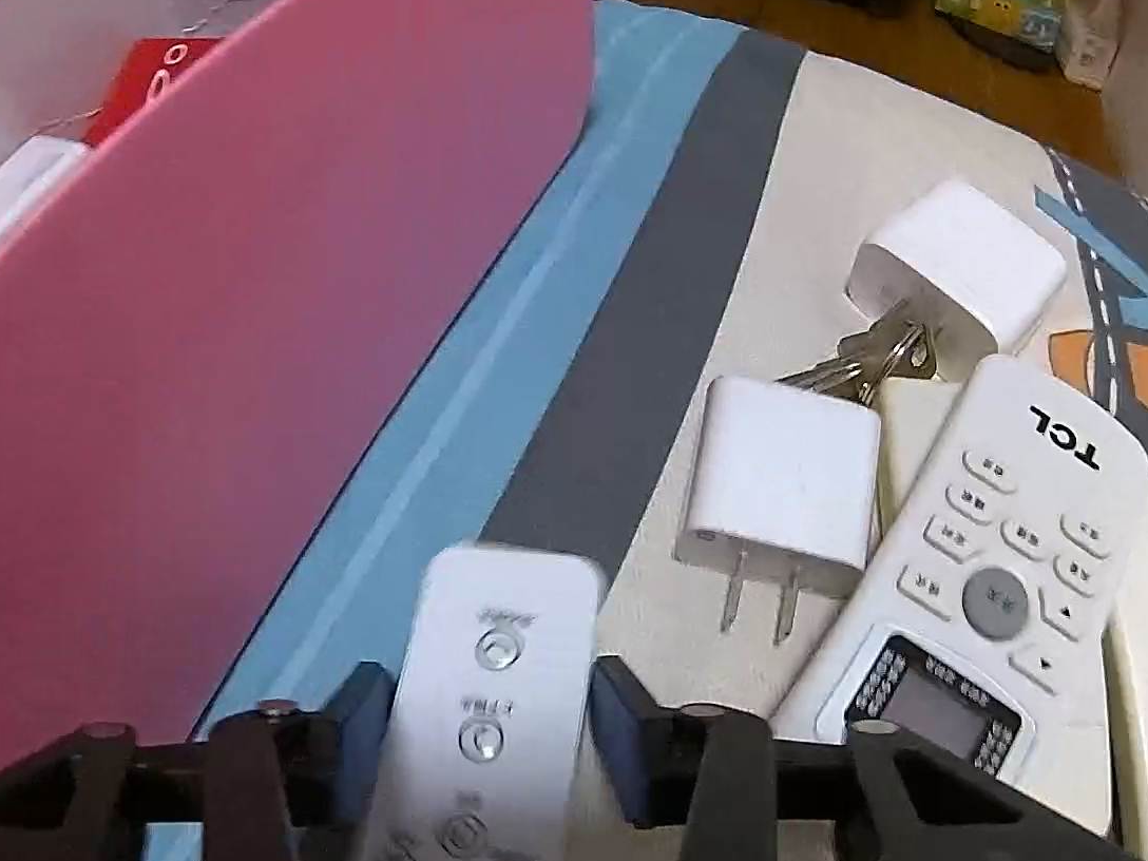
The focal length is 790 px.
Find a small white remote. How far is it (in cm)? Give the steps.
Pixel: (485, 700)
Edges: (390, 715), (581, 743)
Apparent size = √((581 - 390)² + (743 - 715)²) = 193 px
Actual size ≈ 3.2 cm
Distance = focal length × actual size / apparent size = 790 × 3.2 / 193 = 13.1 cm
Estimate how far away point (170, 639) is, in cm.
14.9
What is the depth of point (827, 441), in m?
0.167
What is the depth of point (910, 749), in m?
0.079
